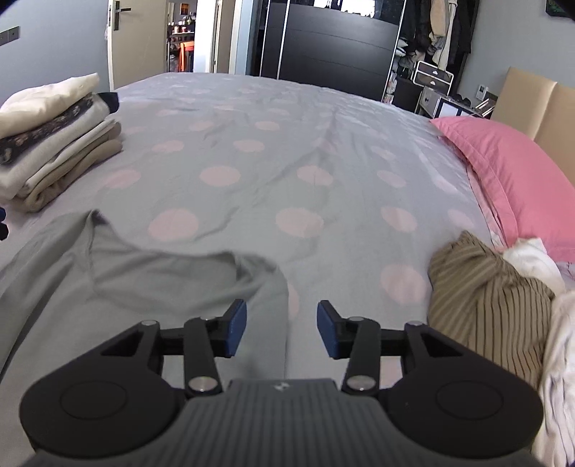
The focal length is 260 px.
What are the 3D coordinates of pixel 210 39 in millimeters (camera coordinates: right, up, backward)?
(-937, 2620, -2670)

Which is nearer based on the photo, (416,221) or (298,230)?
(298,230)

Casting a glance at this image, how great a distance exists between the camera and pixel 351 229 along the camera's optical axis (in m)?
0.405

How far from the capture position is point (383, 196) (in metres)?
0.489

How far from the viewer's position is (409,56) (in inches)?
69.44

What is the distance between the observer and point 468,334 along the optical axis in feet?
0.818

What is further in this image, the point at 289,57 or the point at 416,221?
the point at 289,57

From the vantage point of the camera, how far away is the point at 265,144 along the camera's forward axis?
1.905 feet

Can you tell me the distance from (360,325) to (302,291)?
0.724 ft

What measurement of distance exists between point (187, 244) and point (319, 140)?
0.453 meters

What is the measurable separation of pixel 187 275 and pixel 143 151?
0.363 metres

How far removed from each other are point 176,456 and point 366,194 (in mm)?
499

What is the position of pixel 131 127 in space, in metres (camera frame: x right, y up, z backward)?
(-0.407, 0.308, -0.597)

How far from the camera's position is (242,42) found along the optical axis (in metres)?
1.811

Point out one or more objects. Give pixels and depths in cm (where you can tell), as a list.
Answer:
- brown striped garment [482,287]: 29.6 cm
- pink pillow [510,172]
- bed [288,151]: 56.7 cm

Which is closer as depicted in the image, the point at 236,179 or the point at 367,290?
the point at 367,290

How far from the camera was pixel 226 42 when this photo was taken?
111.37 inches

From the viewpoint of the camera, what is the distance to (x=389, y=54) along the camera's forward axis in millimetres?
1643
